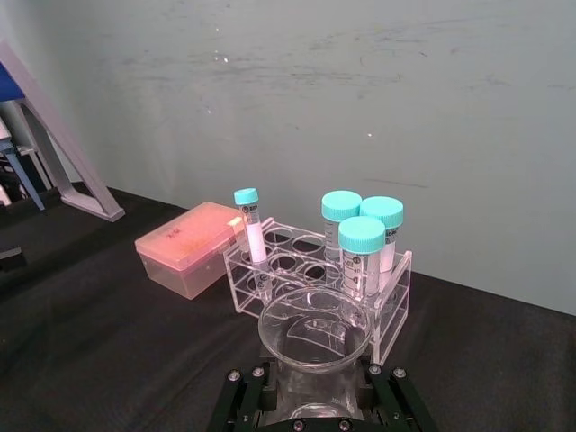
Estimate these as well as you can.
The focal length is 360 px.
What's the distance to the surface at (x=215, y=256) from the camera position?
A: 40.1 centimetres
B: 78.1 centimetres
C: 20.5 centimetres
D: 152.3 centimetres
A
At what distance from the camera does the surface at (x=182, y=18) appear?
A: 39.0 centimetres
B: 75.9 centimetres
B
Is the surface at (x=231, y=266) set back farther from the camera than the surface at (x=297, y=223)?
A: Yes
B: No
B
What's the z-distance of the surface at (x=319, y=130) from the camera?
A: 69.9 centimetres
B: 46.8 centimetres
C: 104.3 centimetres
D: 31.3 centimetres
A
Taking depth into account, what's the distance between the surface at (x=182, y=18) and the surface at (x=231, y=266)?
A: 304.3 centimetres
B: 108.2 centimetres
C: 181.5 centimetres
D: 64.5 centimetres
D
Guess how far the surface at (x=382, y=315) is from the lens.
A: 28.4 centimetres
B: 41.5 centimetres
A
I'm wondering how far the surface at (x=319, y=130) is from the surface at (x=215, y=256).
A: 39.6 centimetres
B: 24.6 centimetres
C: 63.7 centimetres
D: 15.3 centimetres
A
